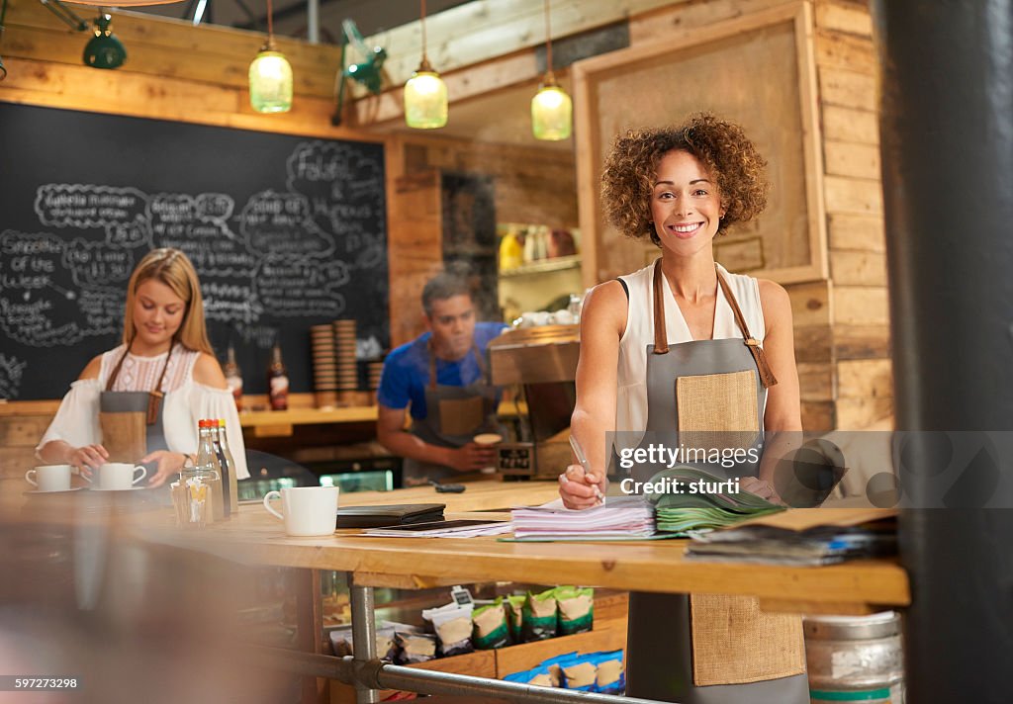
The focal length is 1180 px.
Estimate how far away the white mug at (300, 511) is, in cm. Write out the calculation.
Endpoints: (263, 504), (338, 504)
Real size: about 12.2 cm
Size in pixels = 338 - 263 = 75 px
Distance from the camera = focal length * real size / size in pixels = 1180 * 12.2 / 75 = 191.9 cm
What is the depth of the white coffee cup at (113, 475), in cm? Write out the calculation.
Endpoints: (86, 476), (147, 476)
Real size: about 15.3 cm
Size in pixels = 147 - 86 = 61 px
Distance from the camera = focal length * real size / size in pixels = 1180 * 15.3 / 61 = 296.0 cm
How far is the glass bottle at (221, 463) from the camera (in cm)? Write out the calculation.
Endpoints: (214, 420), (230, 516)
Real size: about 21.0 cm
Size in pixels = sqrt((230 - 214)^2 + (516 - 420)^2) = 97 px
Distance from the camera = focal length * real size / size in pixels = 1180 * 21.0 / 97 = 255.5 cm
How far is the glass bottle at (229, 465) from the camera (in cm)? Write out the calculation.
Endpoints: (222, 418), (235, 514)
Real size: about 20.9 cm
Size in pixels = sqrt((235 - 222)^2 + (514 - 418)^2) = 97 px
Distance from the camera = focal length * real size / size in pixels = 1180 * 20.9 / 97 = 254.2 cm
